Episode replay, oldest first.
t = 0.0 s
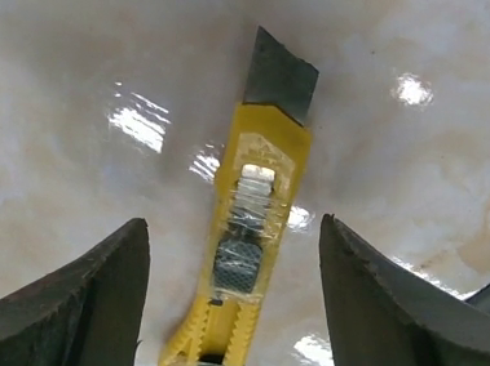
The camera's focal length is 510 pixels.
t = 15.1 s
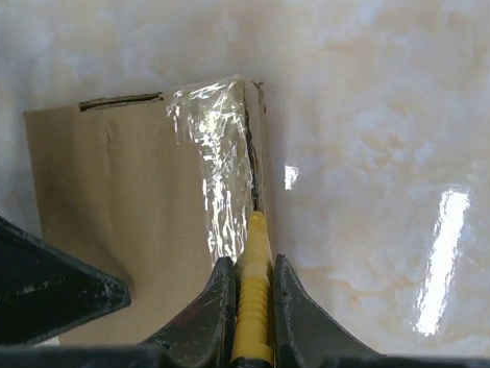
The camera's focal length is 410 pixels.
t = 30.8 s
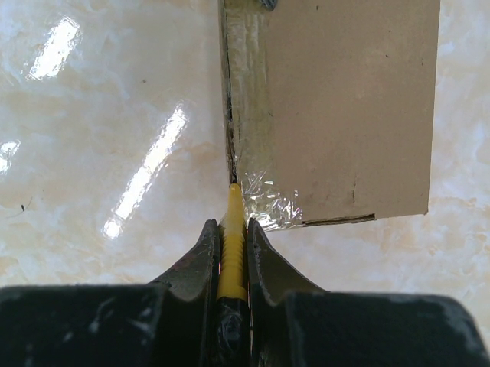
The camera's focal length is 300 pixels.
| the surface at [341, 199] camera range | 196 mm. |
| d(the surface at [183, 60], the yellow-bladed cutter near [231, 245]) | 138 mm. |
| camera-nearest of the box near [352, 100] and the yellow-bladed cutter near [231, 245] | The yellow-bladed cutter. |
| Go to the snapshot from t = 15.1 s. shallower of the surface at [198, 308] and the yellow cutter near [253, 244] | The surface at [198, 308]. |
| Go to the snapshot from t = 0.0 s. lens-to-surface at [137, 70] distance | 139 mm. |
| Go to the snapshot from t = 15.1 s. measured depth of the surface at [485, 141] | 213 mm. |
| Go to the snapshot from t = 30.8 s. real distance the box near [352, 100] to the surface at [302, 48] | 44 mm. |
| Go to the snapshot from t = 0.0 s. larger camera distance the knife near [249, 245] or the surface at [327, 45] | The knife near [249, 245]. |
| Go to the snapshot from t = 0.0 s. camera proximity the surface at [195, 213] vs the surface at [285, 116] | The surface at [285, 116]. |
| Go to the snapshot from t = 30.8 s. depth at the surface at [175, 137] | 207 mm. |
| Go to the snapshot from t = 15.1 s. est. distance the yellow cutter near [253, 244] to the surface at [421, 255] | 127 mm. |
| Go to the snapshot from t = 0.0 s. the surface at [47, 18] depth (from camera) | 133 mm. |
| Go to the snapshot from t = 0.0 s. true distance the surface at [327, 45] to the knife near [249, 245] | 65 mm. |
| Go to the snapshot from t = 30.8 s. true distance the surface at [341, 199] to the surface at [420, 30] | 113 mm. |
